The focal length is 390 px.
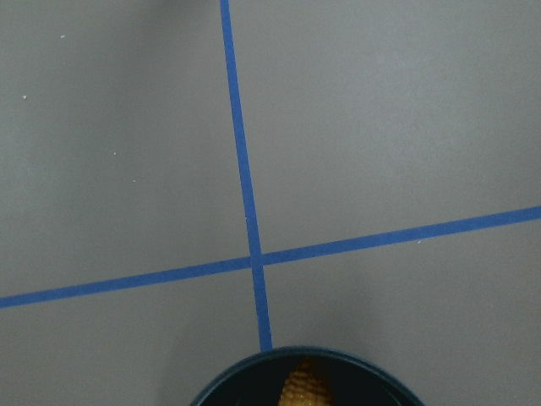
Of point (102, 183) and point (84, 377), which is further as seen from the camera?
point (102, 183)

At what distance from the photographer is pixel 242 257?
0.337 m

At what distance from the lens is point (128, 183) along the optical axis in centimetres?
38.0

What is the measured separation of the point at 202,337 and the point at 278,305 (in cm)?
6.8

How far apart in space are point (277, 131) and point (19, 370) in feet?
1.030

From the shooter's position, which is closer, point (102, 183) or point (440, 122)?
point (440, 122)

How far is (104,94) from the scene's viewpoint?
41.9cm

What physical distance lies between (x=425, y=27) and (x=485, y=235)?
0.208 meters

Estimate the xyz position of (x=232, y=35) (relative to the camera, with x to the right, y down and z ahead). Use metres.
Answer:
(-0.040, -0.176, 0.415)

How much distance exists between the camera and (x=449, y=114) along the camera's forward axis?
34.5 centimetres

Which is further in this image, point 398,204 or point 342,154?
point 342,154

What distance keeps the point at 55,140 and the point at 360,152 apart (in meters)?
0.315

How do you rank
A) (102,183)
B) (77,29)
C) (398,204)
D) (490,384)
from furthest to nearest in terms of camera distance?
1. (77,29)
2. (102,183)
3. (398,204)
4. (490,384)

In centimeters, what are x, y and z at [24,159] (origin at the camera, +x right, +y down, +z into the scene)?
(-25.9, -4.5, 41.1)

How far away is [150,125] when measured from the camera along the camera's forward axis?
15.61 inches

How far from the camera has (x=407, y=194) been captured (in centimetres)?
33.0

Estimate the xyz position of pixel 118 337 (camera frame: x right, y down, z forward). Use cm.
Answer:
(-13.0, 11.7, 33.4)

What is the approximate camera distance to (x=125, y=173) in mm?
384

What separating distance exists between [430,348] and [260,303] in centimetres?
13.4

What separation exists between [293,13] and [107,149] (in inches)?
9.40

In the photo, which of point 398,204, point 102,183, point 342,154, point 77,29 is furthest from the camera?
point 77,29

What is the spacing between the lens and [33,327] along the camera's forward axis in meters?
0.350

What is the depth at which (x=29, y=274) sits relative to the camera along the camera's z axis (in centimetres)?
36.8
